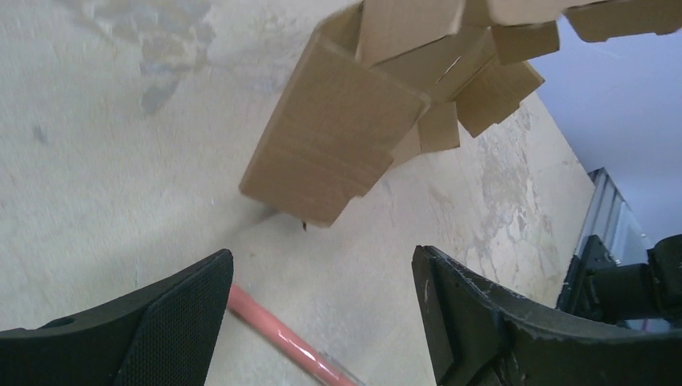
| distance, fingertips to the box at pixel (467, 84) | 0.230 metres |
